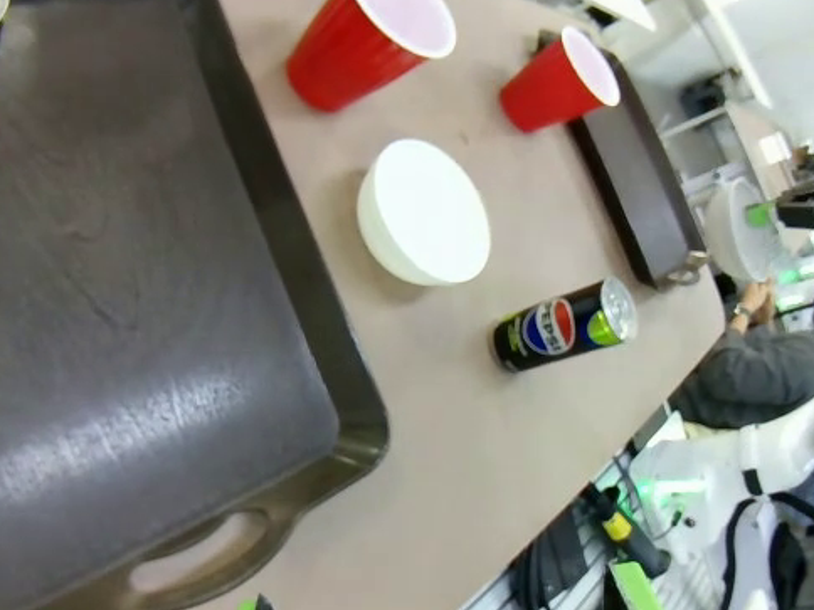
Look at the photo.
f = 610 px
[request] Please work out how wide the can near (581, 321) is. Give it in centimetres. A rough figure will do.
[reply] 4
